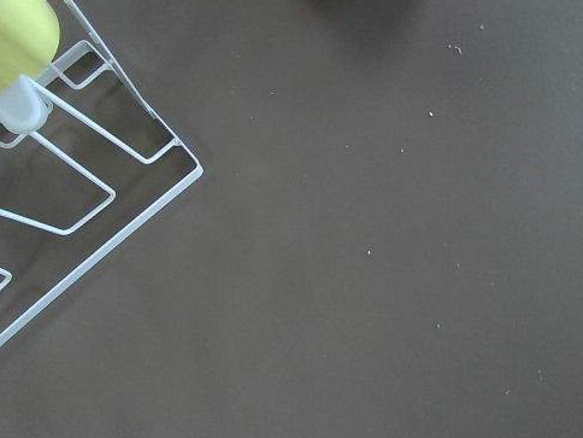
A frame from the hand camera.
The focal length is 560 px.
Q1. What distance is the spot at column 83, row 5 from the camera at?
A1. About 42.2 cm

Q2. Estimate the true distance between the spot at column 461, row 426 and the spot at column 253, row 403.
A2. About 13.4 cm

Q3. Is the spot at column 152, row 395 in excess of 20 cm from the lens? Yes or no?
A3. Yes

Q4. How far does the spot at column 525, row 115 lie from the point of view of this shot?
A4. About 39.8 cm

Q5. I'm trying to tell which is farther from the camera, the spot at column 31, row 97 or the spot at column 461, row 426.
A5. The spot at column 461, row 426

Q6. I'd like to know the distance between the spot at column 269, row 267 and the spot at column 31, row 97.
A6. About 18.9 cm

